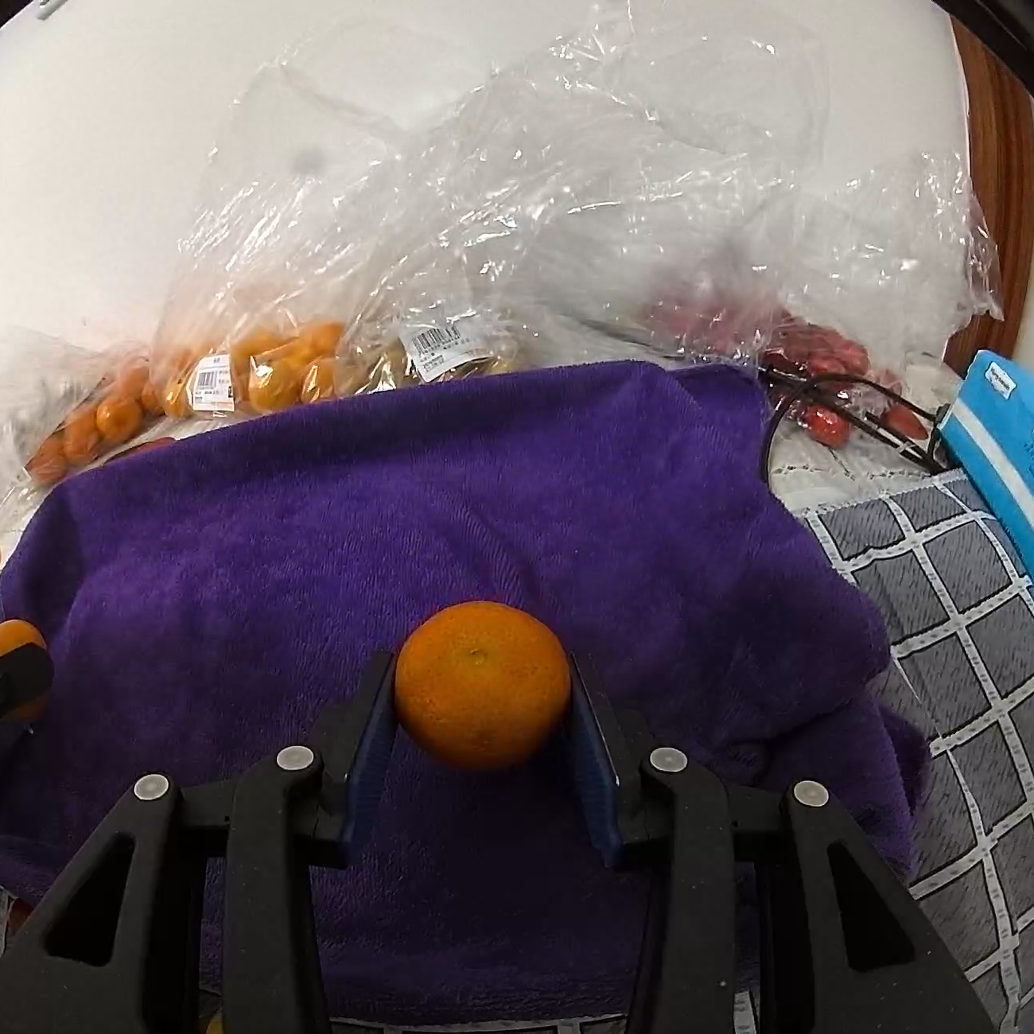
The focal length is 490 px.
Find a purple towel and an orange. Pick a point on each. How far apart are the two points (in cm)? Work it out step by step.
Purple towel: at (214, 587), depth: about 17.7 cm
Orange: at (483, 673), depth: about 9.9 cm
Gap in the image plane: about 10.9 cm
Depth gap = 17.7 - 9.9 = 7.8 cm
Straight-line distance = sqrt(gap in the image plane^2 + depth gap^2) = sqrt(10.9^2 + 7.8^2) = 13.4 cm
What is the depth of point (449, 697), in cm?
9.7
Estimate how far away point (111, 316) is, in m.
0.317
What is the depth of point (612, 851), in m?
0.062
